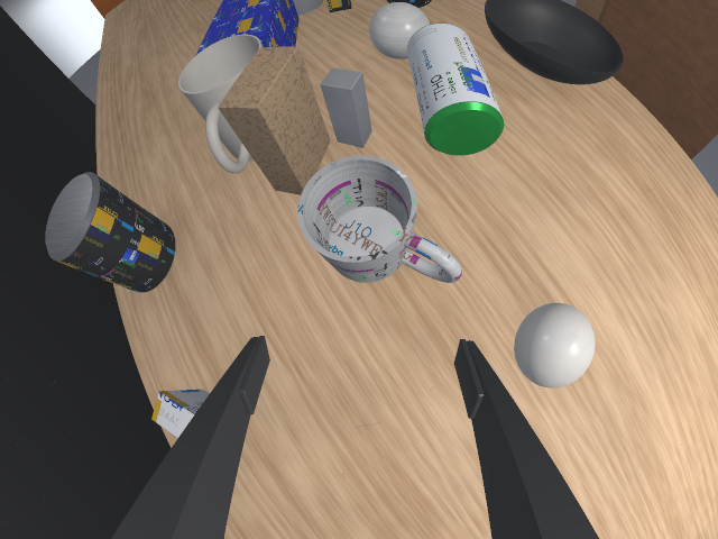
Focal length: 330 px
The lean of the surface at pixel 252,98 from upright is 90 degrees.
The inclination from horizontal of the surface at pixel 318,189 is 86 degrees.
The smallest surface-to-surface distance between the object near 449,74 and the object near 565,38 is 3.2 cm.
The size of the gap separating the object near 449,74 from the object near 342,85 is 4.3 cm.
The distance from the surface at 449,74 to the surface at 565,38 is 24.8 cm.
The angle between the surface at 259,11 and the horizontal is 0 degrees.
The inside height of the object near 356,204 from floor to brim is 5.8 cm.
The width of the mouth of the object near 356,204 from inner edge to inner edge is 6.6 cm.
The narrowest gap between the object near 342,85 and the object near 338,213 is 5.5 cm.
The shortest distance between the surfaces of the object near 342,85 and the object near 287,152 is 0.7 cm.
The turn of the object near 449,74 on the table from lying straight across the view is 88 degrees.
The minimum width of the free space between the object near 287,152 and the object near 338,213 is 3.2 cm.
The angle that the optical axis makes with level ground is 72 degrees.
